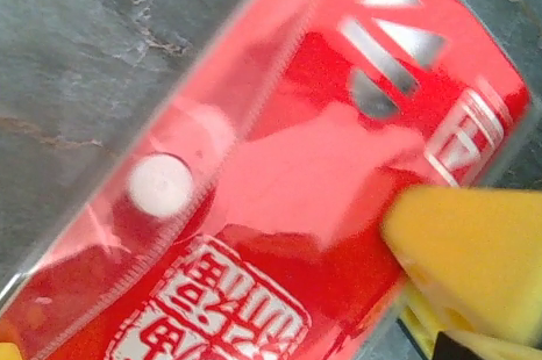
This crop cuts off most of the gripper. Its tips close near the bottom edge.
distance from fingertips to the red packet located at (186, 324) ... 1.2 cm
